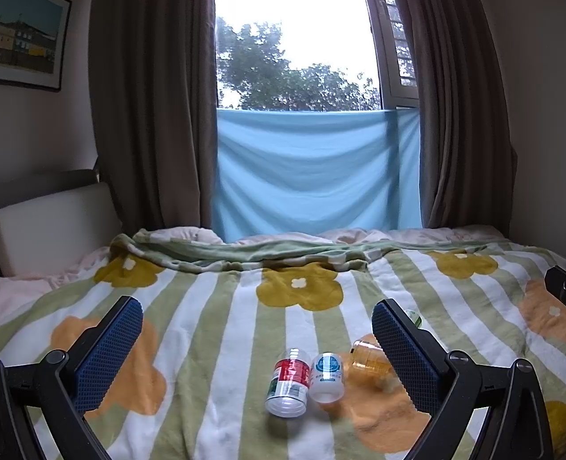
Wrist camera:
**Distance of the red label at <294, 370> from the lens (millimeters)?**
417 millimeters.

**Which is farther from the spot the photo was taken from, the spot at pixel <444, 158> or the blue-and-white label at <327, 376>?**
The spot at pixel <444, 158>.

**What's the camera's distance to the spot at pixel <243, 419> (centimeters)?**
36.4 centimeters.

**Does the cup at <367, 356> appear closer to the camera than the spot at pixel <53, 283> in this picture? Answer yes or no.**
Yes.

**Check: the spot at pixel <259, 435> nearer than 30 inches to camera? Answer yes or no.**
Yes.

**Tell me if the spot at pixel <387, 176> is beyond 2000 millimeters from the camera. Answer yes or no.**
No.

